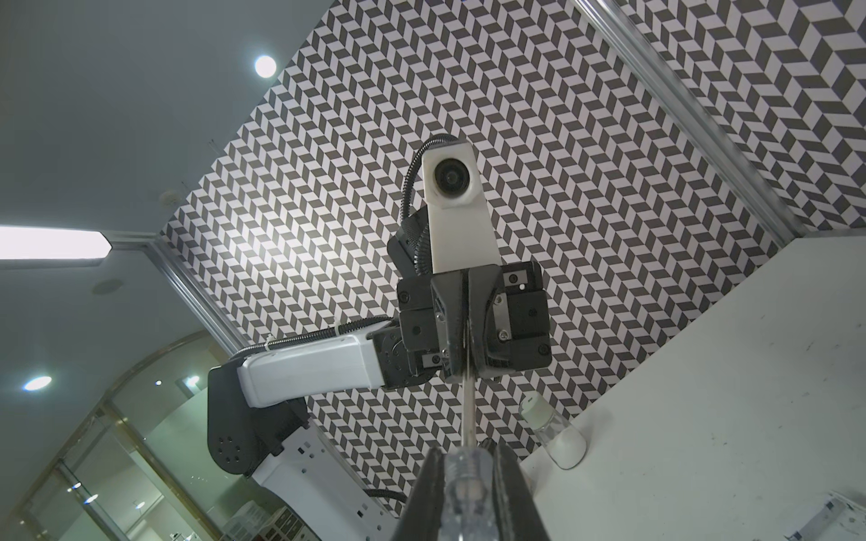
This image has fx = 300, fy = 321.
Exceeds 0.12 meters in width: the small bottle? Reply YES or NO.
NO
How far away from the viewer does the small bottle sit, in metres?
0.493 meters
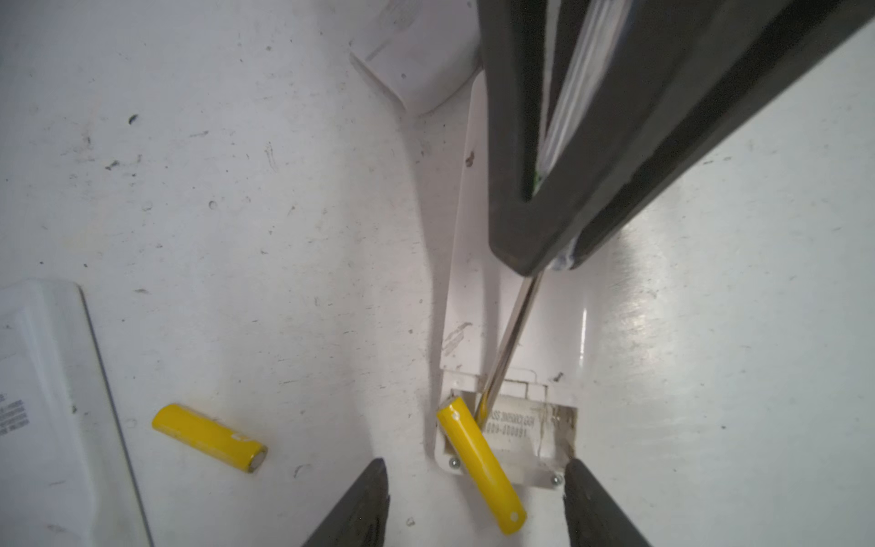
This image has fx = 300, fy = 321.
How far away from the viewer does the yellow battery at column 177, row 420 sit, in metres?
0.120 meters
